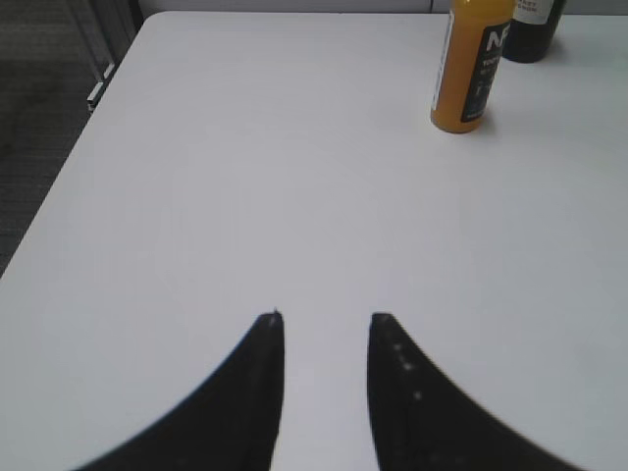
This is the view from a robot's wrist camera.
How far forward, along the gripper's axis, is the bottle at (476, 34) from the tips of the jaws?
roughly 31.0 centimetres
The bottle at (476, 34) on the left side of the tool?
nope
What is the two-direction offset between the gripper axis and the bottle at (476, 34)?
12.2 centimetres to the right; 7.7 centimetres up
